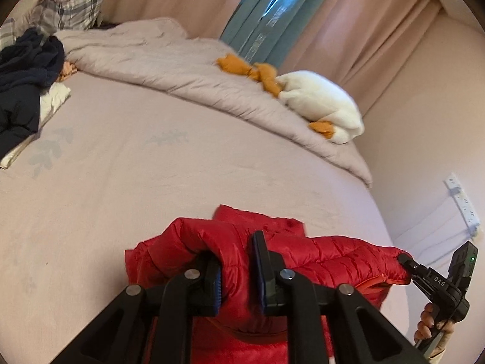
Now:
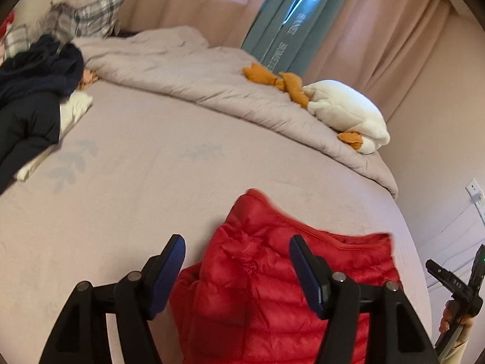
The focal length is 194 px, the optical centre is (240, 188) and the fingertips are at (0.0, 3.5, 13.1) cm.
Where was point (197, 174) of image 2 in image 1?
[161, 158]
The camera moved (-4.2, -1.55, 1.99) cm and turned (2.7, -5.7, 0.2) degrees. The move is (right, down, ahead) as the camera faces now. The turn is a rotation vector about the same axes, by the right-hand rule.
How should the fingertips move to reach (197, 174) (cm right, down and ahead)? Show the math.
Match in image 1: (161, 158)
Lens distortion: too large to triangulate
Estimated depth ≈ 37.4 cm
Right of the camera = (x - centre x) * depth / focal length = (197 - 240) * 37.4 / 194 = -8.3 cm
Down from the camera = (y - centre y) * depth / focal length = (174 - 188) * 37.4 / 194 = -2.7 cm
From the fingertips = (right, down, depth) - fingertips = (-8.3, -2.7, 37.4) - (0.0, 3.5, 13.1) = (-8.3, -6.2, 24.3) cm
Would the fingertips close on that exact spot? no
